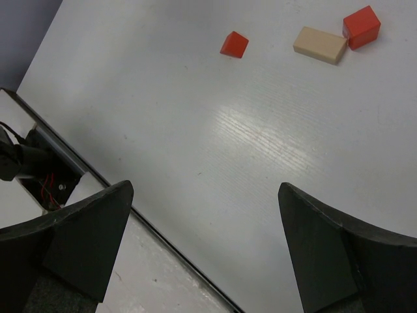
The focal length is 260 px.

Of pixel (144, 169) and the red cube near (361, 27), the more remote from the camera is pixel (144, 169).
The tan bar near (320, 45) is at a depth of thirty-two centimetres.
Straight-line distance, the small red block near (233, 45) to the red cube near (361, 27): sixteen centimetres.
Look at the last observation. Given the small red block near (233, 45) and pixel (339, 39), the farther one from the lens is the small red block near (233, 45).
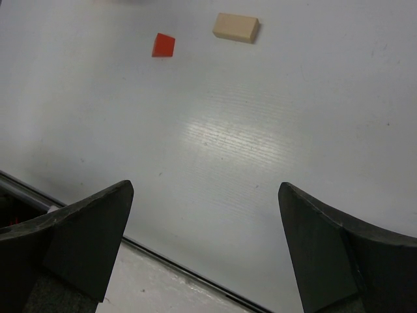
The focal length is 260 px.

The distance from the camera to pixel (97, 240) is eleven centimetres.
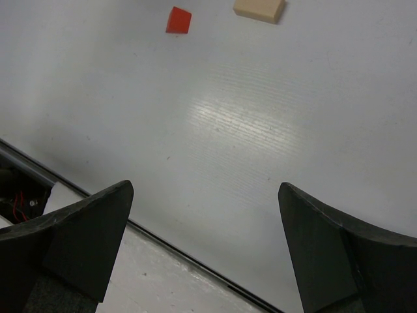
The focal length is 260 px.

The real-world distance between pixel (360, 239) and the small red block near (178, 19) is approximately thirty-eight centimetres.
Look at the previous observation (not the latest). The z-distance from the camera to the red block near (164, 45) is thirty-nine centimetres.
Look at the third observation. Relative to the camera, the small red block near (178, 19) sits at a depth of thirty-six centimetres.
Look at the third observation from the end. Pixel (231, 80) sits thirty-eight centimetres from the camera.
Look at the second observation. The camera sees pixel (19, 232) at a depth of seven centimetres.
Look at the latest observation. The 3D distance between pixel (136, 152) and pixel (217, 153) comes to thirteen centimetres.
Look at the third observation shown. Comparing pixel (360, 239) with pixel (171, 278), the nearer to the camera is pixel (360, 239).
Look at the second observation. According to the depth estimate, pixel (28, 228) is eight centimetres from the camera.
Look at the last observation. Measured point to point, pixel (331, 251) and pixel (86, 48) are fifty centimetres apart.
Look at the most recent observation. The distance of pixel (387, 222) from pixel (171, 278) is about twenty-seven centimetres.
